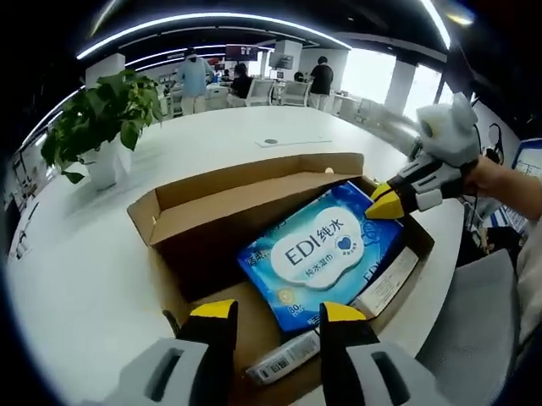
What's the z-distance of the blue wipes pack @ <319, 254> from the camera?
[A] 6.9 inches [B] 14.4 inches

[A] 6.9 inches

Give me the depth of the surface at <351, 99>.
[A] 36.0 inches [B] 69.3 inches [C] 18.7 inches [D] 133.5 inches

[D] 133.5 inches

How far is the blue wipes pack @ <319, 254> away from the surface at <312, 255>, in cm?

0.8 centimeters

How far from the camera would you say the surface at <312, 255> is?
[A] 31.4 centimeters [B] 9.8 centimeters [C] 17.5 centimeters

[C] 17.5 centimeters

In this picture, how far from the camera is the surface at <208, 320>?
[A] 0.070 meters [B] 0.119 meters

[A] 0.070 meters

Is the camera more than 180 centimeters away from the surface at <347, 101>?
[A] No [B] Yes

[B] Yes

